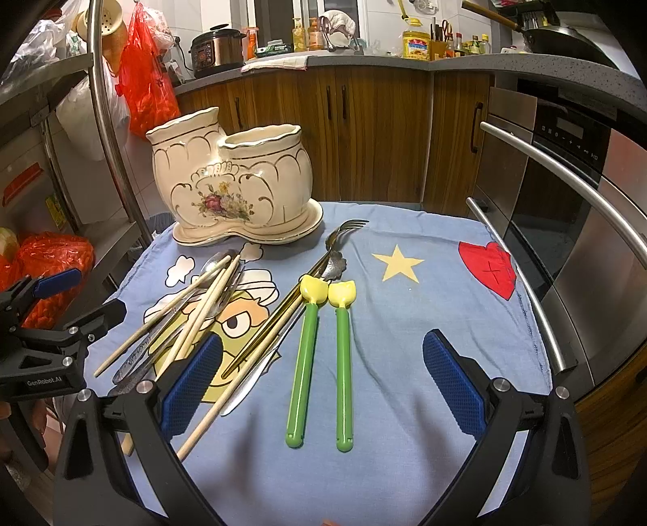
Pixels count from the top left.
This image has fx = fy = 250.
3D dist the blue cartoon cloth at <404, 308> to the gold fork at <295, 295>:
9.2 cm
the blue cartoon cloth at <404, 308> depth:
19.5 cm
depth at the spot at pixel <303, 417>:
13.2 cm
camera-to-cream ceramic two-pot utensil holder at <231, 186> distance:
21.1 cm
the gold fork at <295, 295> z-depth:
20.9 cm
the spot at pixel <150, 270> camera depth:
25.2 cm
camera range to the spot at pixel <302, 197>:
23.7 cm
